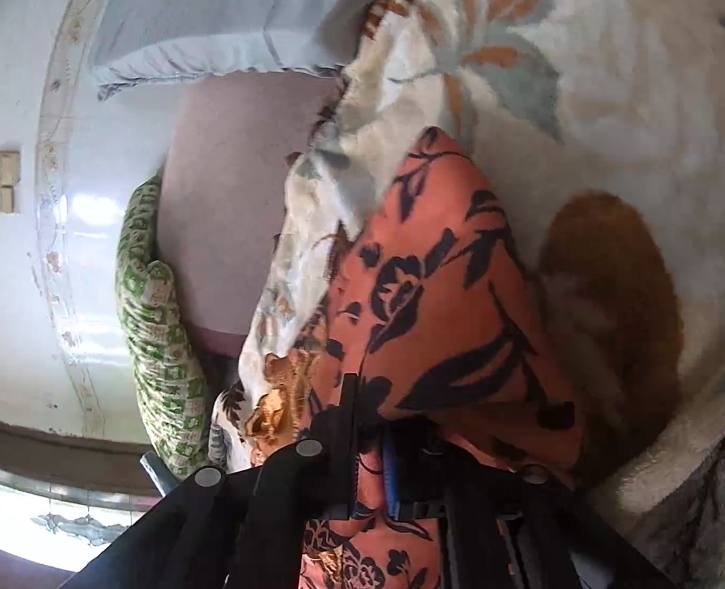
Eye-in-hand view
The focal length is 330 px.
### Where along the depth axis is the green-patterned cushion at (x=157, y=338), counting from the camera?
45.1 cm

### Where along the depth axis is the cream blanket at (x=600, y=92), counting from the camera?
8.8 cm

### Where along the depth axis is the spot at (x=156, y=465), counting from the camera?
55.1 cm

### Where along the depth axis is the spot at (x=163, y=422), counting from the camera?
52.3 cm

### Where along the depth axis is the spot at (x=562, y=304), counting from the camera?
11.1 cm

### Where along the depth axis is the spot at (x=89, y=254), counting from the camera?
62.2 cm

